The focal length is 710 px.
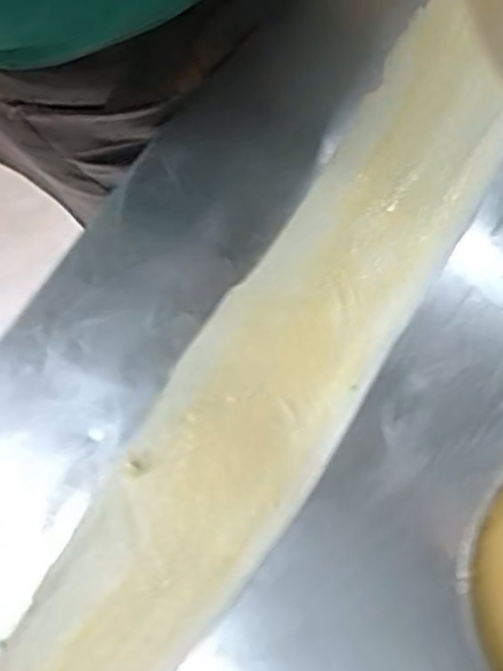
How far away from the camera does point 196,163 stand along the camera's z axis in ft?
1.66

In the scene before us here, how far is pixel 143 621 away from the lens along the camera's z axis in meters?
0.50

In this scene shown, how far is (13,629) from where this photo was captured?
0.50m

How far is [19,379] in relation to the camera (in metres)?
0.51

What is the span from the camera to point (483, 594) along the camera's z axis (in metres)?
0.42

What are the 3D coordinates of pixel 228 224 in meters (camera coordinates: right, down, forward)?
(-0.015, -0.080, 0.503)

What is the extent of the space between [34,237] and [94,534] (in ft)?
3.33

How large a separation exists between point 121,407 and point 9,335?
0.303ft

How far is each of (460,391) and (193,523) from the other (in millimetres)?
190

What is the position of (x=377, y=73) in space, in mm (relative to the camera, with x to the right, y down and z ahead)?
(92, -193, 492)

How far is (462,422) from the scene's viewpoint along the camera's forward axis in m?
0.48

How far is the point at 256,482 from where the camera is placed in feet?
1.61

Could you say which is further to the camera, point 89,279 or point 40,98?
point 89,279

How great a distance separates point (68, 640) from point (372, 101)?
0.40 meters

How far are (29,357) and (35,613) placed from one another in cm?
15.2

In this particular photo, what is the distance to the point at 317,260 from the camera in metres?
0.49

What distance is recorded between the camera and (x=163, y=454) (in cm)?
49.4

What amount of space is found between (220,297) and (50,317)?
11.2 cm

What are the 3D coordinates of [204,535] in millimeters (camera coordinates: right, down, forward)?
(-25, 119, 491)
